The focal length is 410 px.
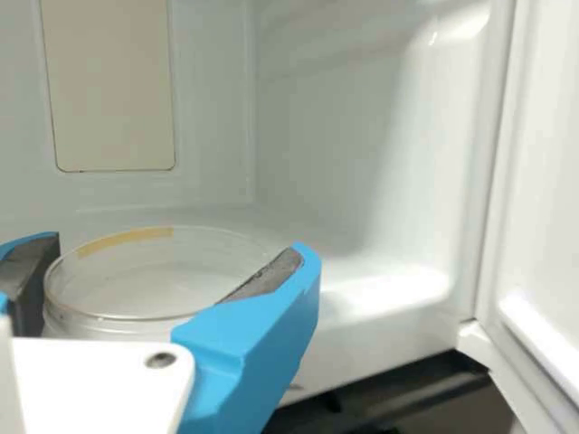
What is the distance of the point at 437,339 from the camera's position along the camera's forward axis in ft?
0.648
